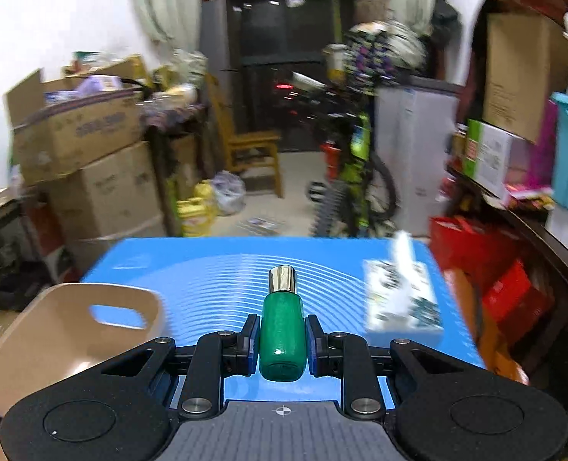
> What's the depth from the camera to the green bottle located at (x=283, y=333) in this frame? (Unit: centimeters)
The green bottle located at (x=283, y=333) sits about 11.2 cm away.
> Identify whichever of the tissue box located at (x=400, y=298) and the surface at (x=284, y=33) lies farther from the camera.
It would be the surface at (x=284, y=33).
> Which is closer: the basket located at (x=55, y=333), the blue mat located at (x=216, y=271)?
Should be the basket.
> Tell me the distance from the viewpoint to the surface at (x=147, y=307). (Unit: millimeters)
The depth is 266 mm.
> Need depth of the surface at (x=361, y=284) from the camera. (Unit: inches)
Looks like 17.0 in.
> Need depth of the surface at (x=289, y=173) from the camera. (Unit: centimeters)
249.5 cm, roughly.
